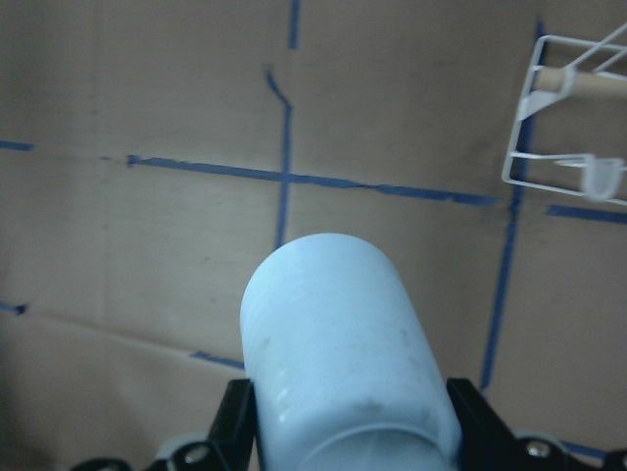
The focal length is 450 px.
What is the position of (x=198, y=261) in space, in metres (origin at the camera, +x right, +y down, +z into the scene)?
(-0.148, 0.035, 0.554)

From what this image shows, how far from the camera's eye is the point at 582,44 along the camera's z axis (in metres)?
0.399

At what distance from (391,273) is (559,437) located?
41.9cm

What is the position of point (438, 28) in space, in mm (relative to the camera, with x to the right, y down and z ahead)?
(114, -195, 434)

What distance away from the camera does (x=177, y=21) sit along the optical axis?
0.511 m

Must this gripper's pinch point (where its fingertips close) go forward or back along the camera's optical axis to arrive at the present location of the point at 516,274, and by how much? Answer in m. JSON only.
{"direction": "forward", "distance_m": 0.289}

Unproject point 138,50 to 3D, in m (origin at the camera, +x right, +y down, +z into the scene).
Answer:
(-0.212, -0.214, 0.531)

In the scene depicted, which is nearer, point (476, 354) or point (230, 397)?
point (230, 397)

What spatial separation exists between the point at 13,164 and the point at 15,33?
0.555 feet

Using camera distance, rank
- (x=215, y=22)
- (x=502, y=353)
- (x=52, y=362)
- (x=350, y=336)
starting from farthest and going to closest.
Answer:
1. (x=52, y=362)
2. (x=215, y=22)
3. (x=502, y=353)
4. (x=350, y=336)

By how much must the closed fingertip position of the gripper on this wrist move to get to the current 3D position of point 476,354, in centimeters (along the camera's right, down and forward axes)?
(15.3, 6.7, 31.3)

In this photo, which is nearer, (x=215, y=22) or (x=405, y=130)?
(x=405, y=130)

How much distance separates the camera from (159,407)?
610 millimetres

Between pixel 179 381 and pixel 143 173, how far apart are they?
272 mm

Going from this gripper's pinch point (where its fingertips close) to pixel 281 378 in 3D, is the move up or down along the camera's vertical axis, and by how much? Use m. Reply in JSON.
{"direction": "up", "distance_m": 0.020}

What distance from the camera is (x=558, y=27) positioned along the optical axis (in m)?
0.404

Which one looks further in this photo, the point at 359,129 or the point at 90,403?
the point at 90,403

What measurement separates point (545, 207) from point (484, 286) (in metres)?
0.096

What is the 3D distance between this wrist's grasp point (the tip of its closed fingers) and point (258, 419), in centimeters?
3.9

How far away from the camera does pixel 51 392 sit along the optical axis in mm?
667

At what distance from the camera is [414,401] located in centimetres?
11.3

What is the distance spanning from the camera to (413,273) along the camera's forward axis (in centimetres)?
47.9

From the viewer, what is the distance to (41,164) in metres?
0.601

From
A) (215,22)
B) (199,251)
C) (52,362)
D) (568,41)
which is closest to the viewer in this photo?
(568,41)

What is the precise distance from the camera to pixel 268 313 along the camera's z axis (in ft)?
0.480

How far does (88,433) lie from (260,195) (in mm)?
453

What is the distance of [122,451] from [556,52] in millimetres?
725
